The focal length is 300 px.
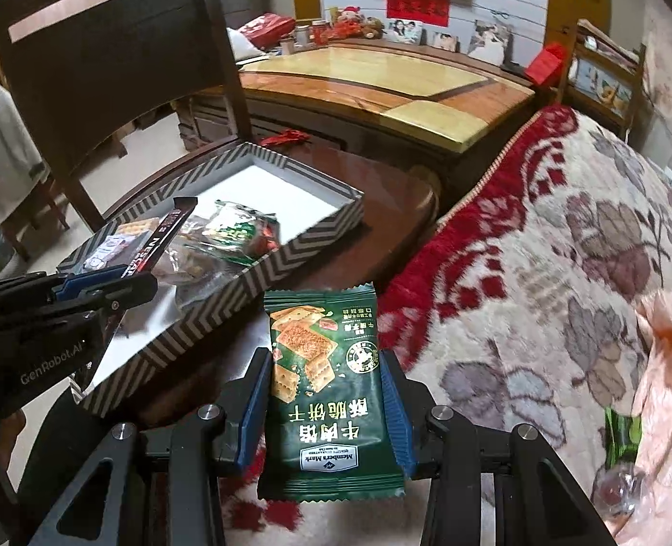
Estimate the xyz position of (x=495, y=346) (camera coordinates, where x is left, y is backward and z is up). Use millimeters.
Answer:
(-139, -225, -61)

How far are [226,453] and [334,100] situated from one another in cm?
63.5

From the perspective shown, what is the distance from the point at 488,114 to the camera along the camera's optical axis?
52.9cm

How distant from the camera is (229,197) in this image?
35.8 cm

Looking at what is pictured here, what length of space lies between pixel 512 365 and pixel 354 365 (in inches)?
7.07

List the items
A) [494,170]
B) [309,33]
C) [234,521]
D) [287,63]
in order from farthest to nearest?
[309,33] → [287,63] → [494,170] → [234,521]

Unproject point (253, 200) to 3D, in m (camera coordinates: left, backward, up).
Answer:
(0.101, -0.349, 0.091)

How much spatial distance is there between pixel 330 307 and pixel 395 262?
0.173 m

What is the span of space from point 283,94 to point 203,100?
1.928ft

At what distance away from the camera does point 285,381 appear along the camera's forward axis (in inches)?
4.27

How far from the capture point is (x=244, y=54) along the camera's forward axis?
1.039m

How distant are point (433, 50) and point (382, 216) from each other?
5.655 ft

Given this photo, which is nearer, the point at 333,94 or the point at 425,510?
the point at 425,510

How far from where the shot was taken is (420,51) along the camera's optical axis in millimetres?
1262

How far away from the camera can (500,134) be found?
22.34 inches

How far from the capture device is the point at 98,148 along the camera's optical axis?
1.657 metres

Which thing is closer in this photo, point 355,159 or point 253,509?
point 253,509

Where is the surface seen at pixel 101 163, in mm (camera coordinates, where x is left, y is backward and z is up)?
(1681, -1537, 826)

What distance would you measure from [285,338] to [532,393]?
0.702 ft

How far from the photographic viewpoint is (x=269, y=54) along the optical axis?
43.99 inches

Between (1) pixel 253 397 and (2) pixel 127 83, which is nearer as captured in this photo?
(1) pixel 253 397

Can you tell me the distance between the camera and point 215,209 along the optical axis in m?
0.251

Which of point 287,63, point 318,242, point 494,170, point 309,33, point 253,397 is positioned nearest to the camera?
point 253,397
